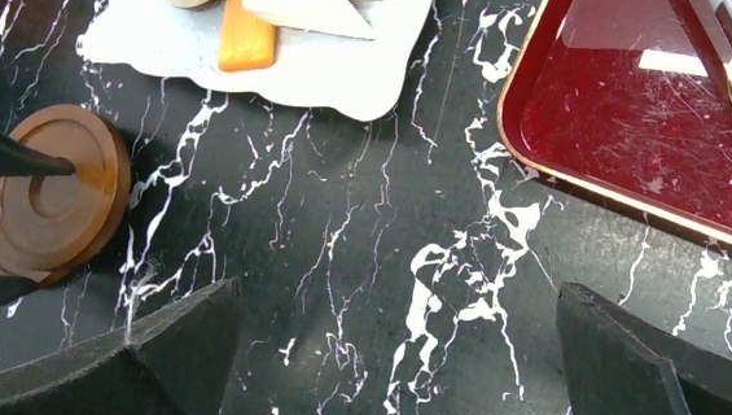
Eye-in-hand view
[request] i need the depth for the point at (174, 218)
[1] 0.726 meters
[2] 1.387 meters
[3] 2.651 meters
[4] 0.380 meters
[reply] [4]
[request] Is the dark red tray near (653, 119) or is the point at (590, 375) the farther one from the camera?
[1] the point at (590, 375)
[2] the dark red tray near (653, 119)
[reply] [2]
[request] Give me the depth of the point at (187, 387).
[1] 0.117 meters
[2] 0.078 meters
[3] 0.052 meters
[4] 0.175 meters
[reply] [1]
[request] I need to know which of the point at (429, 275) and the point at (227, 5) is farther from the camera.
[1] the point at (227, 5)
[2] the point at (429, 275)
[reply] [1]
